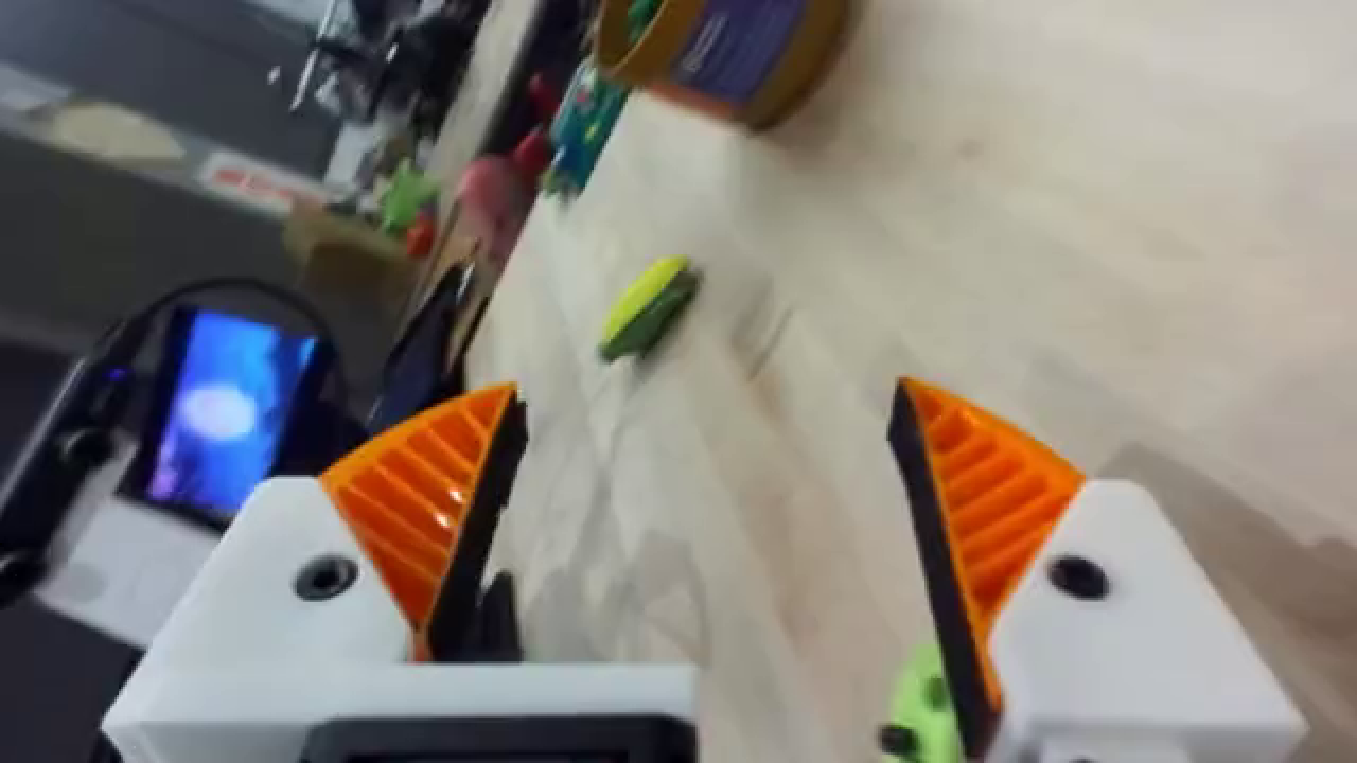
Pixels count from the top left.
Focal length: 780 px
the vegetable real width: 0.038 meters
the vegetable len: 0.087 meters
far object the bucket vs the vegetable: the vegetable
